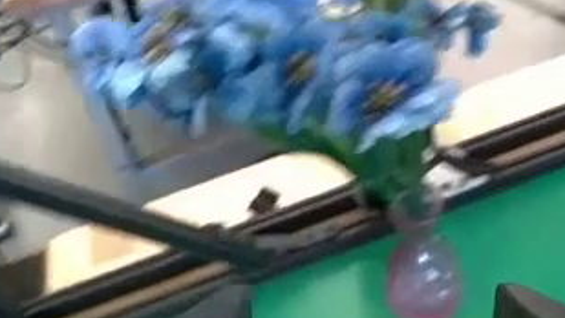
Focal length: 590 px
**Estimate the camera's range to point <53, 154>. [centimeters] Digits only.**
250.3

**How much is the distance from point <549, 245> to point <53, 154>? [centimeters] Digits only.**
232.8

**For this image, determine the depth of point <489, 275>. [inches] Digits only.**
18.8

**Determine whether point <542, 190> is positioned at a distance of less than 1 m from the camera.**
yes

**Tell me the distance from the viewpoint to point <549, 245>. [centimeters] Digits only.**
48.9

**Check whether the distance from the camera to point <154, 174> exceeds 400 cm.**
no

